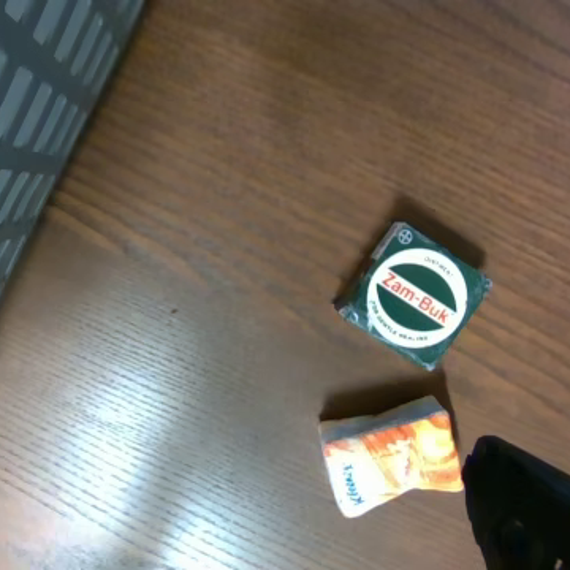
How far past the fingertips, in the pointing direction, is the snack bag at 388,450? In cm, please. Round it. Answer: approx. 15 cm
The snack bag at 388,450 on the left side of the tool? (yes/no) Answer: no
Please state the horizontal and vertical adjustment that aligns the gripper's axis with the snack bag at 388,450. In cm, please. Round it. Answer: 10 cm right and 14 cm down
